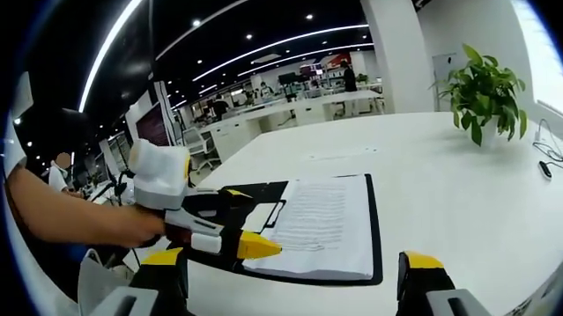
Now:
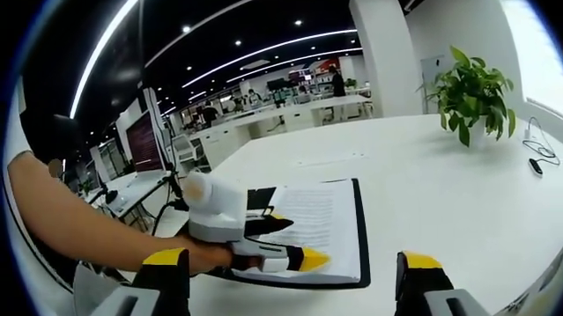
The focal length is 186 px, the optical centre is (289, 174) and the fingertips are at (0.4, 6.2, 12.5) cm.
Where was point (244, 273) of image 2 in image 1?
[254, 267]
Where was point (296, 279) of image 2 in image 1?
[306, 275]
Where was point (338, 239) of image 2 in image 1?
[351, 235]
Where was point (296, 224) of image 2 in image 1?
[308, 218]
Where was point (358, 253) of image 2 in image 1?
[370, 249]
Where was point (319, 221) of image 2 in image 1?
[331, 216]
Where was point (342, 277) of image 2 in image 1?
[354, 273]
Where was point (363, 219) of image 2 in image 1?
[376, 215]
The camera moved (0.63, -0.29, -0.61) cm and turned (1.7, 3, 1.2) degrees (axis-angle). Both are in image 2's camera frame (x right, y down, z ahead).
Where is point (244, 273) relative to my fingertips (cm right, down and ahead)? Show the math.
Same point in image 1: (254, 267)
Lens distortion: too large to triangulate
Estimated depth ≈ 27.7 cm
Right of the camera ≈ -7.5 cm
Down from the camera ≈ 16.8 cm
Offset = (right, down, depth) - fingertips = (-7.5, 16.8, 27.7) - (0.4, 6.2, 12.5) = (-7.9, 10.6, 15.2) cm
Between the fingers? no
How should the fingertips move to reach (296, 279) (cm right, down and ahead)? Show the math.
Same point in image 1: (306, 275)
Lens distortion: too large to triangulate
Estimated depth ≈ 25.1 cm
Right of the camera ≈ 1.1 cm
Down from the camera ≈ 16.0 cm
Offset = (right, down, depth) - fingertips = (1.1, 16.0, 25.1) - (0.4, 6.2, 12.5) = (0.7, 9.8, 12.6) cm
Between the fingers? no
